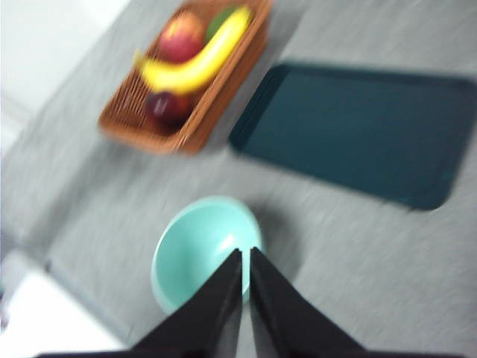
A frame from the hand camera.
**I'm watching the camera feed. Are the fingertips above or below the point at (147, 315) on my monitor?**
above

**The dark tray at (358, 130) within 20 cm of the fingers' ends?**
no

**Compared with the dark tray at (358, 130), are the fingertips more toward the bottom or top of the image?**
bottom

